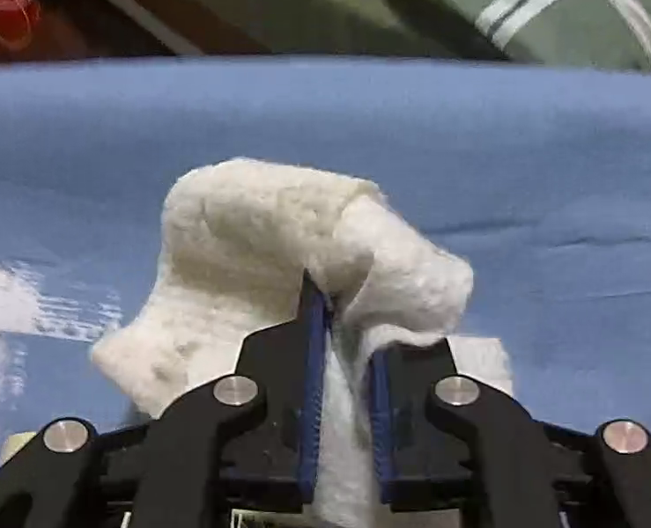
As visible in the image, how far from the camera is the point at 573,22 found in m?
0.445

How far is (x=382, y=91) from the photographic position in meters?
0.173

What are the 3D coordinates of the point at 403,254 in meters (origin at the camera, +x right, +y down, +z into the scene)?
(0.014, -0.002, 0.101)

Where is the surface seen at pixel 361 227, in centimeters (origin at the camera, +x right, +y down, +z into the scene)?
(0.7, -0.7, 10.1)

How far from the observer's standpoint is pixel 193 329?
12.0cm

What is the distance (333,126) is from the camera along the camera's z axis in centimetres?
17.4

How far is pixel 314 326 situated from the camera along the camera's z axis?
0.323 ft

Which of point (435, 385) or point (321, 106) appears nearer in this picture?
point (435, 385)

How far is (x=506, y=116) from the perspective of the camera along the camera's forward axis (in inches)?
6.49

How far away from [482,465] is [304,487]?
2.4 cm

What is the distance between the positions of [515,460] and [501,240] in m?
0.105

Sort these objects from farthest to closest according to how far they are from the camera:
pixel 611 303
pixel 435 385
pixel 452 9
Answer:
pixel 452 9 → pixel 611 303 → pixel 435 385

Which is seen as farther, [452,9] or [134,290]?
[452,9]

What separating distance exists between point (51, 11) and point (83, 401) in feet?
5.596

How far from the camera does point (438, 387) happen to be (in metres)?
0.083

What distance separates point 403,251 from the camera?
0.332 ft

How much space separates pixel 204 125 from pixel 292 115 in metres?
0.032

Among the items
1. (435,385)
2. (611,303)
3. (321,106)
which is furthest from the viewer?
(321,106)

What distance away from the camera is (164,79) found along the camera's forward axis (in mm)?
187

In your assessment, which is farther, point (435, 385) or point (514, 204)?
point (514, 204)

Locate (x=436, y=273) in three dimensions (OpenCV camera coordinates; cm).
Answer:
(2.1, 0.2, 10.2)

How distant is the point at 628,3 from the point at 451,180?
467 mm

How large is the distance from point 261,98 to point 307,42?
1.820 feet
